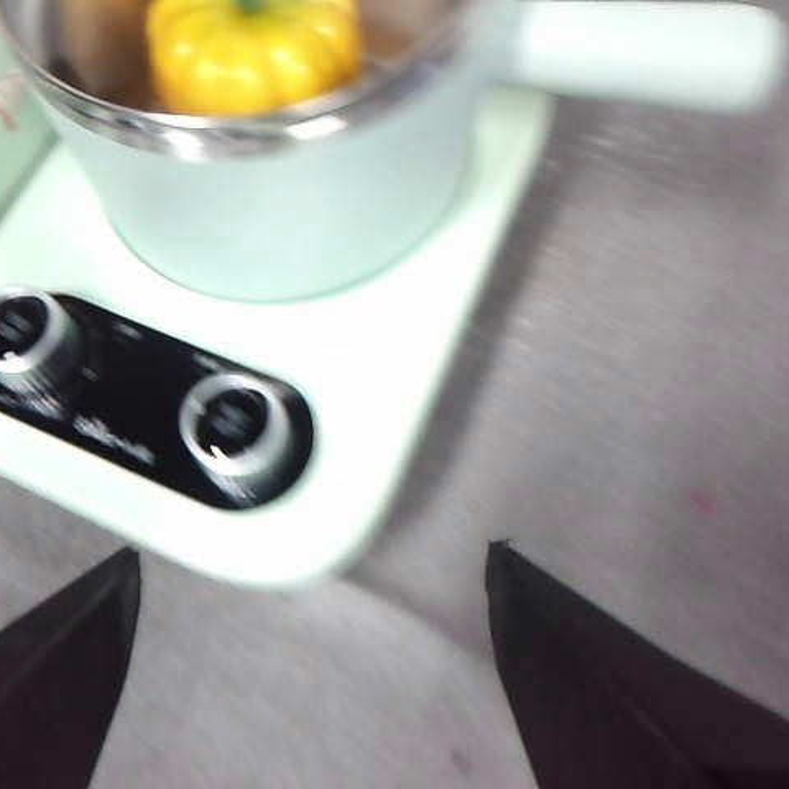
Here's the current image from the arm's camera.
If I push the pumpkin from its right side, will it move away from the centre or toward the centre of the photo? away from the centre
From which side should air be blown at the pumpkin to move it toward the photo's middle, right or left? left
